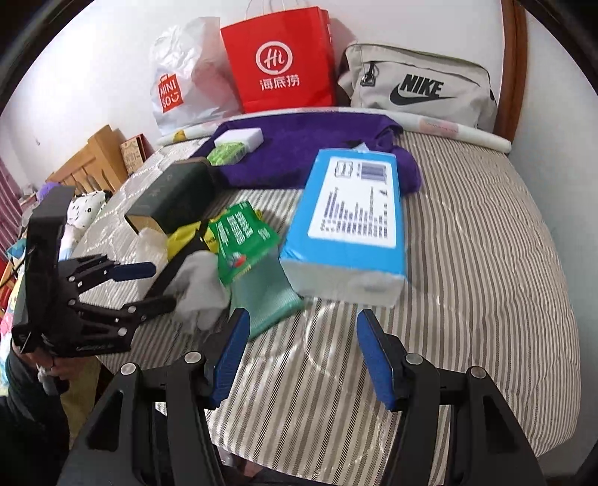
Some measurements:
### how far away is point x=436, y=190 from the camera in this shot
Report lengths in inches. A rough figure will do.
11 in.

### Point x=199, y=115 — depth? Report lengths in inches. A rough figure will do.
18 in.

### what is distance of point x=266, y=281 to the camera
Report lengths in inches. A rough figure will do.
8 in.

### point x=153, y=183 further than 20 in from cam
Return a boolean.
False

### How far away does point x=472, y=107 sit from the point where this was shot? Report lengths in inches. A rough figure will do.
12 in.

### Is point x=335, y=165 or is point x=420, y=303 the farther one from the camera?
Point x=335, y=165.

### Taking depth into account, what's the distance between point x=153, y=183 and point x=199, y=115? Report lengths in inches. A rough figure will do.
13 in.

